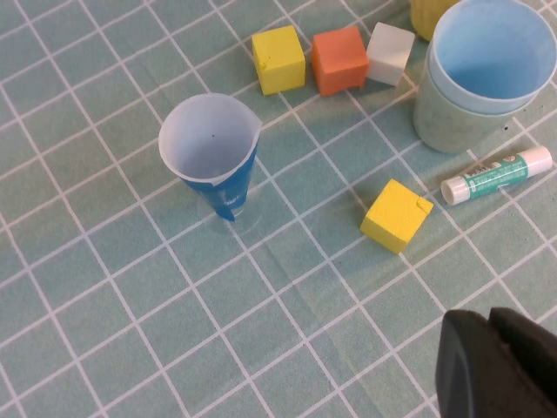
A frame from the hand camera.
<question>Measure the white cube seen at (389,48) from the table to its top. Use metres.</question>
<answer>0.029 meters.</answer>
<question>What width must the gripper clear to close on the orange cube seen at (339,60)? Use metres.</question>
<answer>0.043 meters.</answer>
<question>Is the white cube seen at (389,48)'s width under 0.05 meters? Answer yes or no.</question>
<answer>Yes.</answer>
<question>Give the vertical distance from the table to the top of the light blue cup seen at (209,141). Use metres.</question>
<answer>0.124 meters.</answer>
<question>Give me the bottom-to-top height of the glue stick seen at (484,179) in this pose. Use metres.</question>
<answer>0.018 meters.</answer>
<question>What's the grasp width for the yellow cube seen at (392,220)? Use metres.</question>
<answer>0.035 meters.</answer>
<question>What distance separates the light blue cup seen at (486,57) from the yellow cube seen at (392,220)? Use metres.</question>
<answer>0.139 meters.</answer>
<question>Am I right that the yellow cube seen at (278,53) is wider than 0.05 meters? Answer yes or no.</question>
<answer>No.</answer>
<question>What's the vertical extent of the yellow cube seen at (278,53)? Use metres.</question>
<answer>0.037 meters.</answer>
